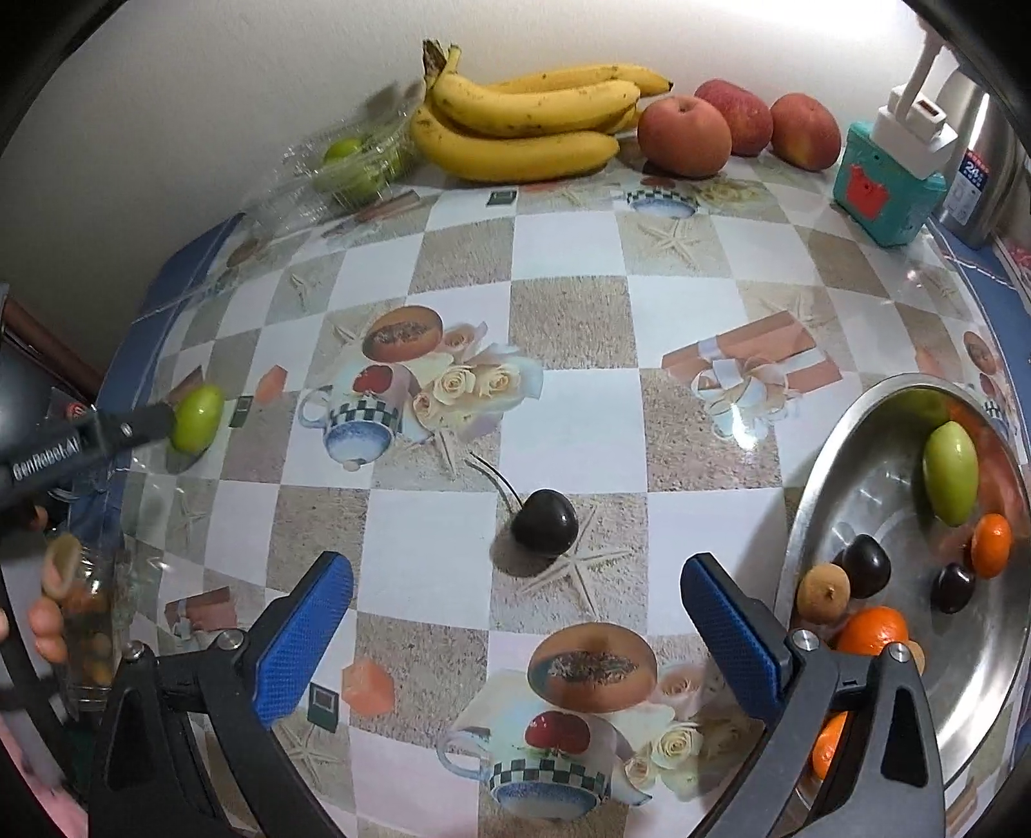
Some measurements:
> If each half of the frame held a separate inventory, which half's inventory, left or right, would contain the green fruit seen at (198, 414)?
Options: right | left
left
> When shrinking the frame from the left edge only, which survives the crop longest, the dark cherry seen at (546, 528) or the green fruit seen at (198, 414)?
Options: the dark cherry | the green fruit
the dark cherry
